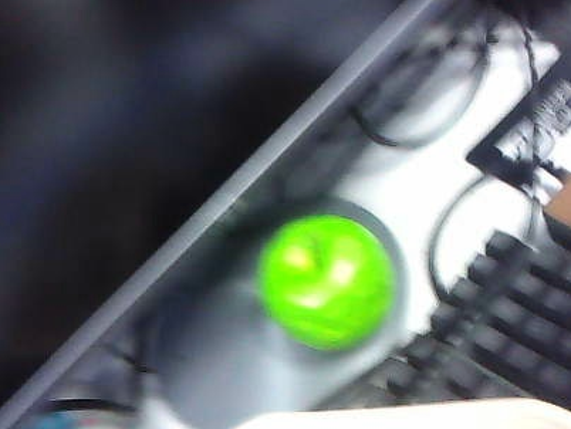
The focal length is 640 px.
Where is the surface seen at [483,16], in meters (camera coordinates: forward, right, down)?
(0.584, 0.179, -0.180)

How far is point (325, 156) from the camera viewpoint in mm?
561

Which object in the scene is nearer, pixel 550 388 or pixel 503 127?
pixel 550 388

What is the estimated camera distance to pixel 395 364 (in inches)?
14.24

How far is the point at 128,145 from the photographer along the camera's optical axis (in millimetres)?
310

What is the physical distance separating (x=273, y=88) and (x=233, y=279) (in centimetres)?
19.1

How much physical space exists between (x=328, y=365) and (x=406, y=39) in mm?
212

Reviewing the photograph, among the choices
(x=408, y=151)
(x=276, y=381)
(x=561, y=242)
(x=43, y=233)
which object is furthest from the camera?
(x=408, y=151)

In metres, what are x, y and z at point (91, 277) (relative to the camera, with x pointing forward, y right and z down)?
(0.324, -0.097, 0.032)

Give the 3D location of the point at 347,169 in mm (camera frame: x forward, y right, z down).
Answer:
(541, 52, -38)

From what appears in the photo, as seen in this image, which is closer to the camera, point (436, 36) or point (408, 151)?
point (408, 151)

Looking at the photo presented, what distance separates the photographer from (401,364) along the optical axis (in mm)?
361

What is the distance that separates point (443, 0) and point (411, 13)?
1.12 inches

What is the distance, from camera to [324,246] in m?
0.382

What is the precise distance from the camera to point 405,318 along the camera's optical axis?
1.391 feet

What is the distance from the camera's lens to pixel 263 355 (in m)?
0.441

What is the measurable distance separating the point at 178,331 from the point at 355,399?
0.558ft

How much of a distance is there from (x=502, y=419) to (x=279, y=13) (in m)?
0.223

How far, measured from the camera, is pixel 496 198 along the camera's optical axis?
457 millimetres

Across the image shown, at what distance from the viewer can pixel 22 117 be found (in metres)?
0.275

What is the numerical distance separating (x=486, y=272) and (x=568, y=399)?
0.084 meters

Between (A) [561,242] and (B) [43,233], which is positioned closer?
(B) [43,233]

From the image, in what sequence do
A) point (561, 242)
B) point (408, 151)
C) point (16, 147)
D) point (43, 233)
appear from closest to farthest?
1. point (16, 147)
2. point (43, 233)
3. point (561, 242)
4. point (408, 151)
